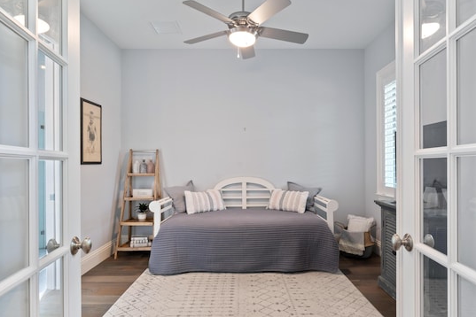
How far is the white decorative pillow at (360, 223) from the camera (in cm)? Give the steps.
Edge pixels: (347, 220), (374, 223)
Actual span ≈ 33.7 cm
Span in the image = √((374 - 347)² + (223 - 220)²) = 27 px
Focal length ≈ 310 px
Distance from the camera = focal length · actual span / span in the image = 310 · 33.7 / 27 = 386.9 cm
